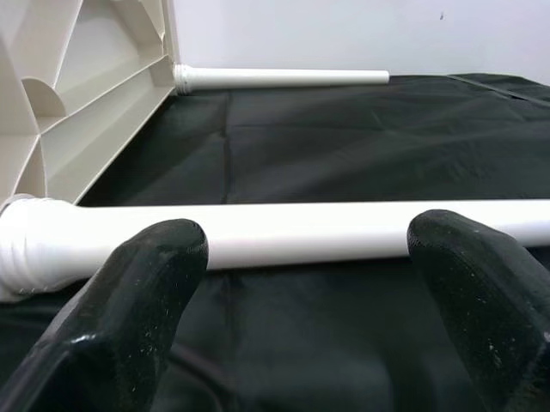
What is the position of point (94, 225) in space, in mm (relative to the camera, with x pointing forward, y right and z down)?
(164, -87, 7)

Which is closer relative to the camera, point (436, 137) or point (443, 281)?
point (443, 281)

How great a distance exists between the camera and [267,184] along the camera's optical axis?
28.6 cm

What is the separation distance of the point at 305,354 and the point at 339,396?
0.02 meters

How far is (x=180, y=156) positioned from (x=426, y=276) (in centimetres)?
29.8

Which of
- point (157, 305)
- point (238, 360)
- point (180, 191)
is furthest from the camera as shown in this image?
point (180, 191)

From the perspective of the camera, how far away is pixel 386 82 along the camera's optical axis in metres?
0.66

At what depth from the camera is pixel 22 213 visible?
157mm

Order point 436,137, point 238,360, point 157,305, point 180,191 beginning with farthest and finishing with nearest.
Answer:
point 436,137 > point 180,191 > point 238,360 > point 157,305

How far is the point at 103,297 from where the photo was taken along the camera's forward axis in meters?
0.06

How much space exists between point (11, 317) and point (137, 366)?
13.5 centimetres

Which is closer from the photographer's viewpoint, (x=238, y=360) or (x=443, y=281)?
(x=443, y=281)

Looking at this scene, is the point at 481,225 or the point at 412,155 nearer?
the point at 481,225

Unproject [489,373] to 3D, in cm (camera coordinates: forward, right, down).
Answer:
(6.6, 4.0, 3.1)

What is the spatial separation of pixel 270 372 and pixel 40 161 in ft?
0.48

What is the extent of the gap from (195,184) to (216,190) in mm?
23

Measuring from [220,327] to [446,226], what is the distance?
4.32 inches

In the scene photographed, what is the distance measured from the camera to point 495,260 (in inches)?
2.68

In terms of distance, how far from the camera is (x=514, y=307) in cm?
6.1

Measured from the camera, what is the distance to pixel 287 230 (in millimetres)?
184

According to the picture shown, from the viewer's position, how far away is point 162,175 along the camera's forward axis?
0.30 metres

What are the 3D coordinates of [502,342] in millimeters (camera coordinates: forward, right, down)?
(63, 41, 24)

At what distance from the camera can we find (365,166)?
0.32 m
